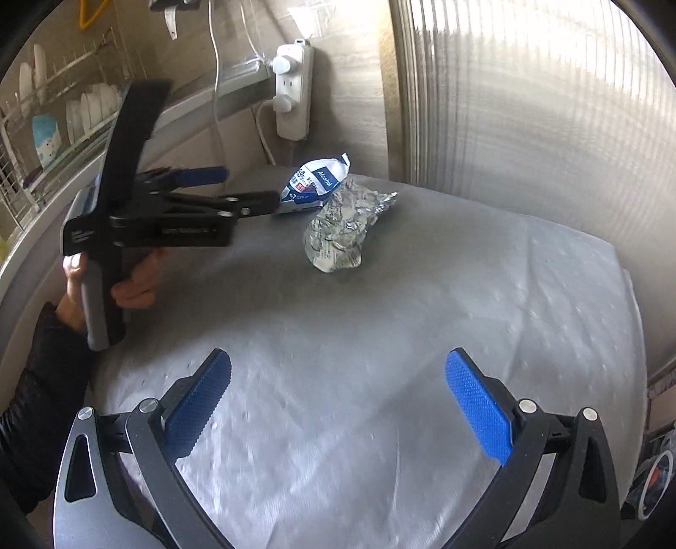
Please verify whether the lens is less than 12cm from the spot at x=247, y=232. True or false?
false
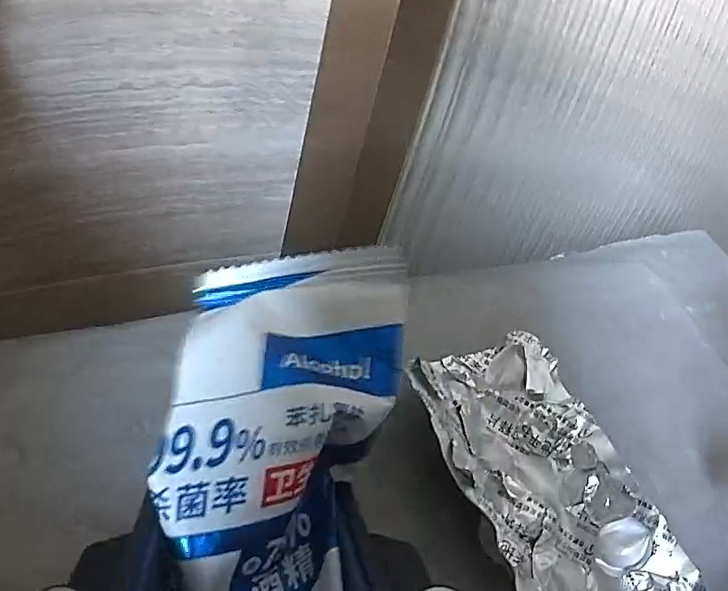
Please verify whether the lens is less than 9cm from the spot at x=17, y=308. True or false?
false
